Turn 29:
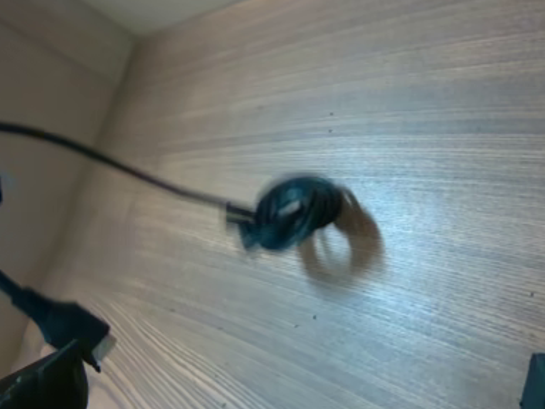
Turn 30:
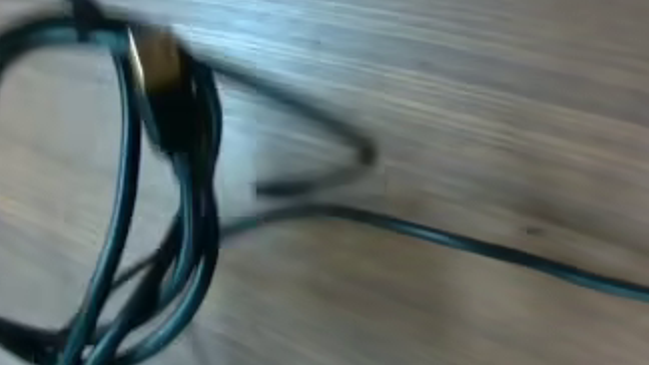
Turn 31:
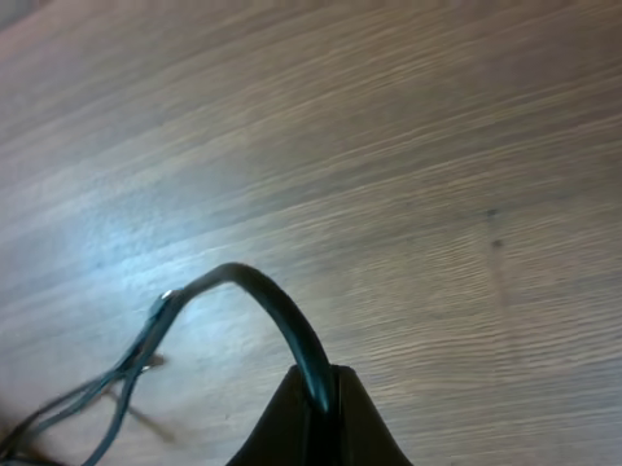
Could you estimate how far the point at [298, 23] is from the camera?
29.6 centimeters.
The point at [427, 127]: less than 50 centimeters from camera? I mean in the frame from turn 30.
Yes.
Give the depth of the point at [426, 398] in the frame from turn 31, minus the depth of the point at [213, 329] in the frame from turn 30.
-5.8 centimeters.
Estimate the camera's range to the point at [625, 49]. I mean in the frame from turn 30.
26.7 centimeters.
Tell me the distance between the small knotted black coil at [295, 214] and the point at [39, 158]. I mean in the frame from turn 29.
68.9 centimeters.
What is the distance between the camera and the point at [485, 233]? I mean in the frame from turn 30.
28.3 centimeters.
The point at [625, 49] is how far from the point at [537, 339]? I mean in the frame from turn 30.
12.0 centimeters.
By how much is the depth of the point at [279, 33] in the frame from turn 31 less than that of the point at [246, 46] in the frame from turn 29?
37.4 centimeters.
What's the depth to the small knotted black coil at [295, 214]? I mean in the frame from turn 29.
41.2 centimeters.
